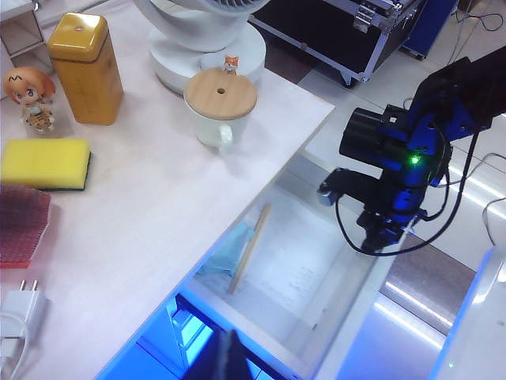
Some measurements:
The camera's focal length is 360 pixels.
From where the camera stands, is the drawer at (299, 305) or the figurine at (27, 85) closer? Format: JSON
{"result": "figurine"}
Give me the width of the figurine at (27, 85), please. Measure in metres. No need to be exact. Format: JSON
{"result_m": 0.05}
Which one is closer up, the yellow cleaning sponge or the wooden stick? Format: JSON
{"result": "yellow cleaning sponge"}
